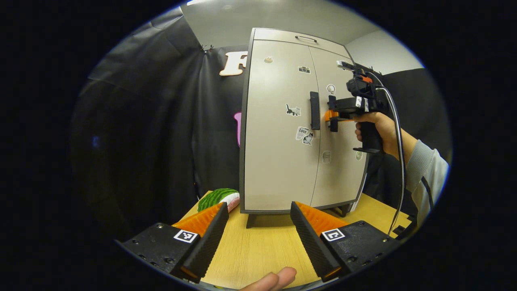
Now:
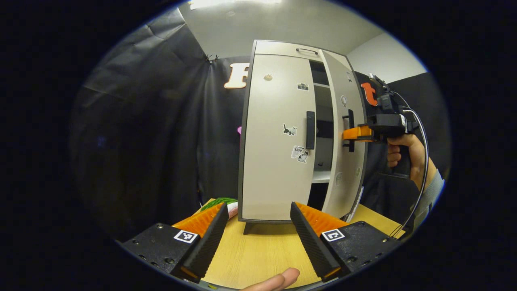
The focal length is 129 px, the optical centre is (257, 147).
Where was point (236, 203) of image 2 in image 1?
[236, 193]
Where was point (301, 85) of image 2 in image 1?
[303, 68]
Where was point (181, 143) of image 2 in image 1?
[176, 132]
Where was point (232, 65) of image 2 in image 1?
[227, 54]
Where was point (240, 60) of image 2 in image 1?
[235, 49]
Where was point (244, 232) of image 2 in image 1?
[247, 225]
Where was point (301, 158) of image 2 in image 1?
[306, 139]
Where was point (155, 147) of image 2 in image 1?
[148, 137]
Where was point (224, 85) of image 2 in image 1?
[220, 73]
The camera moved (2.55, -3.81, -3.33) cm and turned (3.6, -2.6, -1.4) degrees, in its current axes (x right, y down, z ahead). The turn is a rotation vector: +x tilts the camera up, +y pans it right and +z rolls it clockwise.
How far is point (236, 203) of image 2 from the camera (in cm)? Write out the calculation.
Match in image 1: (236, 193)
Lens distortion: too large to triangulate
Depth by eye ~ 63.2 cm
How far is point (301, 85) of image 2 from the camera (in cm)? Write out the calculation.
Match in image 1: (303, 68)
Lens distortion: too large to triangulate
Depth by eye ~ 42.8 cm
